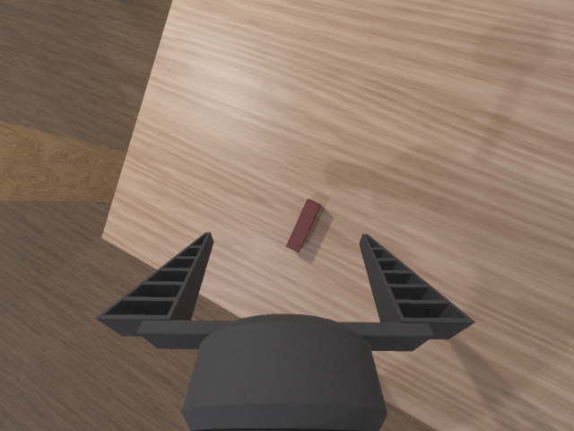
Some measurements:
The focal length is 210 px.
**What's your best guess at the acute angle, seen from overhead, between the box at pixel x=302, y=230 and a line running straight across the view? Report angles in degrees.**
66

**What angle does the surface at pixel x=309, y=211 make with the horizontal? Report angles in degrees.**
1

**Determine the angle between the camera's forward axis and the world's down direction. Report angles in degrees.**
12

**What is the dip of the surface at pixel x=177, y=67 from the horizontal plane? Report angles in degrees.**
0

